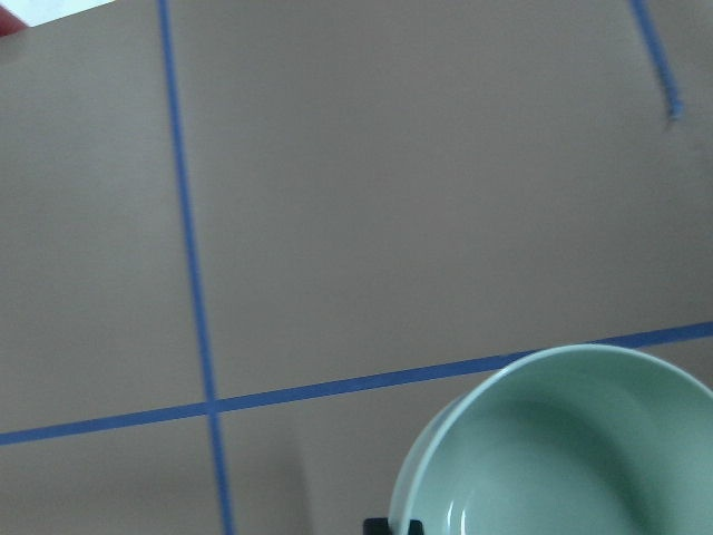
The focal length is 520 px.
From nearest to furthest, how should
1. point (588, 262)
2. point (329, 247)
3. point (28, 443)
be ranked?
1. point (588, 262)
2. point (329, 247)
3. point (28, 443)

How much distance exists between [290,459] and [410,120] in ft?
0.929

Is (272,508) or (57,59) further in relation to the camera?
(57,59)

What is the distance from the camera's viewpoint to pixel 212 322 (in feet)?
1.403

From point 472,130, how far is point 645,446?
0.271 m

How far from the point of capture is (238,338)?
1.379 feet

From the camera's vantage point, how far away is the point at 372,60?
0.437 meters

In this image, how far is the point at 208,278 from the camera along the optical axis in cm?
43.5

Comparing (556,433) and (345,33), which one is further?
(345,33)

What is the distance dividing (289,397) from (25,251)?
0.289 meters

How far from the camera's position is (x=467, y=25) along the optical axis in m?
0.425

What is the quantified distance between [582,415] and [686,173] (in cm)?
24.5

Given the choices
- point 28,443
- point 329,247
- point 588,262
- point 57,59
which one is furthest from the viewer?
point 57,59

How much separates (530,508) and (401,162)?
10.91 inches

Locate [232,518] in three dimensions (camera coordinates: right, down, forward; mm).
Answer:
(-96, 190, 397)

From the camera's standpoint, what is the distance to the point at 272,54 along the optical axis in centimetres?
45.9

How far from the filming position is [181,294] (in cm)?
43.7

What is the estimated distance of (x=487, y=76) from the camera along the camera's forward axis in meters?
0.414

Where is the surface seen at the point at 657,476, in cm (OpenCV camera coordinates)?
(12.1, 8.3, 20.7)

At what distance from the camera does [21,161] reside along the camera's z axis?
0.496 m

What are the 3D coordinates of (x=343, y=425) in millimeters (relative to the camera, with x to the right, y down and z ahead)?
(-10, 117, 391)

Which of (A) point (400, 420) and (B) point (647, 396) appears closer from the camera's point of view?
(B) point (647, 396)

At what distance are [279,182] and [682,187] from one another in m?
0.306
